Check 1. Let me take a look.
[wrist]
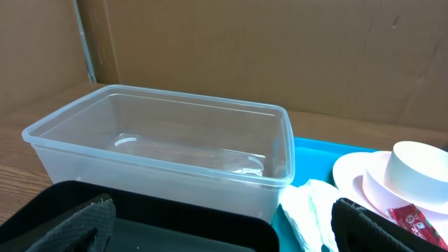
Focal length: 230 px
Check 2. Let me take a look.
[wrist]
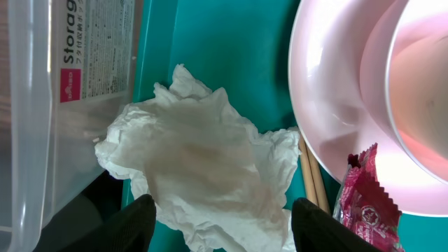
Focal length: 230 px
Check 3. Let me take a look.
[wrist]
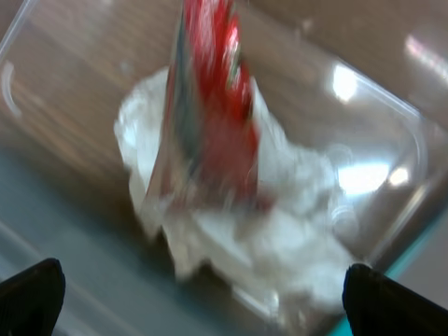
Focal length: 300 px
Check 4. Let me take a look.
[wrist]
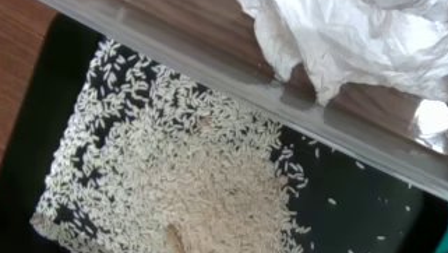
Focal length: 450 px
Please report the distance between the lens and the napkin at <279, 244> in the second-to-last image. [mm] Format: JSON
{"value_mm": 157}
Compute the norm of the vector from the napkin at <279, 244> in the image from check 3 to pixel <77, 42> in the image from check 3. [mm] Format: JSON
{"value_mm": 191}
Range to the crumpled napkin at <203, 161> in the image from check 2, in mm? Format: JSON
{"value_mm": 117}
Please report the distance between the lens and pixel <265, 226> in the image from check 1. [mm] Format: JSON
{"value_mm": 237}
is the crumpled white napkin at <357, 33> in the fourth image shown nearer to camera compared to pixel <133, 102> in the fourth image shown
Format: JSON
{"value": true}
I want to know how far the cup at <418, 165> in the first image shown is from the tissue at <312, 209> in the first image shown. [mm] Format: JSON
{"value_mm": 138}
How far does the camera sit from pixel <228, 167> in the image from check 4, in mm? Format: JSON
{"value_mm": 318}
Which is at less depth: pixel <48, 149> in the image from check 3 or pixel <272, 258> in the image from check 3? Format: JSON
{"value": "pixel <272, 258> in the image from check 3"}
